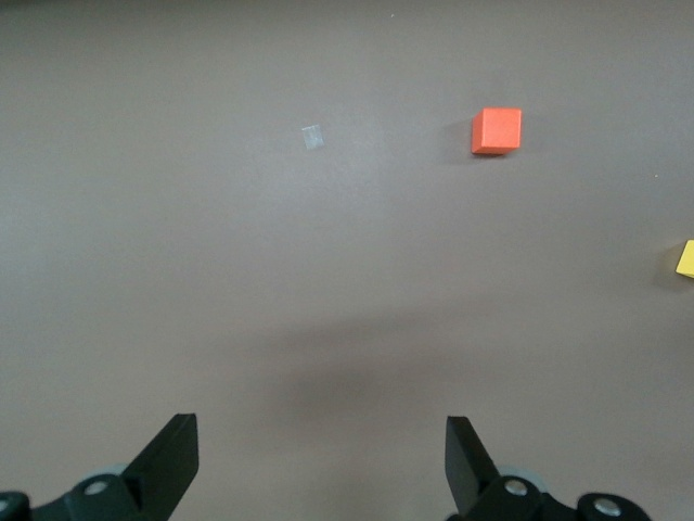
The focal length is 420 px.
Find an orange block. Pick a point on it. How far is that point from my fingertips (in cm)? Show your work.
Where the fingertips would meet: at (323, 424), depth ≈ 16.4 cm
Orange block: at (497, 124), depth ≈ 53.0 cm
Ahead = object depth − fingertip depth = 53.0 − 16.4 = 36.6 cm
Right of the fingertips ≈ 19.6 cm
Down from the fingertips ≈ -24.1 cm
Total distance = √(ahead² + right² + down²) = √(36.6² + 19.6² + (-24.1)²) = 48.0 cm
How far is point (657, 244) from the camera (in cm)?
59.0
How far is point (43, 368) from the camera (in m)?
0.611
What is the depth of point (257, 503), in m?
0.633
